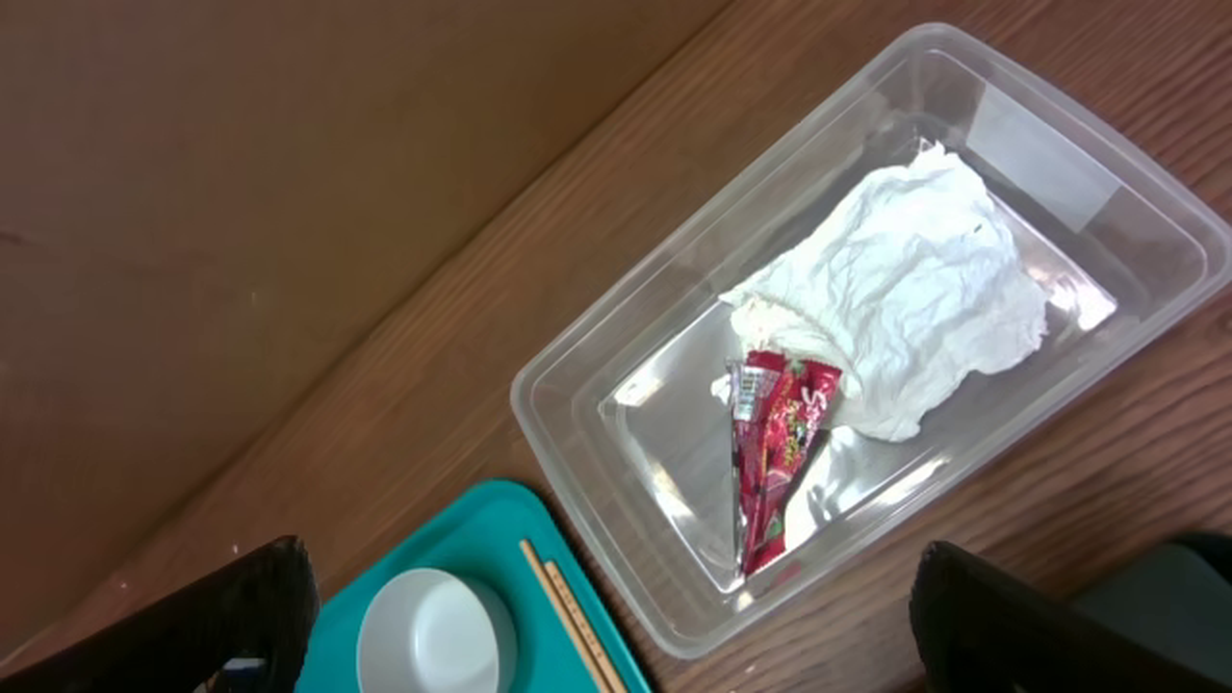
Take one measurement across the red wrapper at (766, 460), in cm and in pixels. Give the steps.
Actual size ≈ 12.8 cm
Edges: (742, 569), (788, 361)
Size in pixels = sqrt((788 - 742)^2 + (569 - 361)^2) = 213 px
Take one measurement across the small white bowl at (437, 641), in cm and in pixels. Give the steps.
Actual size ≈ 11.6 cm
Edges: (360, 630), (513, 630)
Size in pixels = 513 - 360 = 153 px
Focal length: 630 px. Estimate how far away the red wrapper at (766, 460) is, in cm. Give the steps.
Depth = focal length * actual size / size in pixels = 630 * 12.8 / 213 = 37.9 cm
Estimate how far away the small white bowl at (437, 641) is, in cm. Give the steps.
Depth = focal length * actual size / size in pixels = 630 * 11.6 / 153 = 47.8 cm
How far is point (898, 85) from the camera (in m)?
0.35
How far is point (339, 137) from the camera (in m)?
0.40
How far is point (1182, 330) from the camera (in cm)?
34.0
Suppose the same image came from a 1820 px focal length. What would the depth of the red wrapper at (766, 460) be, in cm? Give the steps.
Depth = focal length * actual size / size in pixels = 1820 * 12.8 / 213 = 109.4 cm
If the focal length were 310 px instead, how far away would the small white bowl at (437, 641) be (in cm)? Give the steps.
Depth = focal length * actual size / size in pixels = 310 * 11.6 / 153 = 23.5 cm
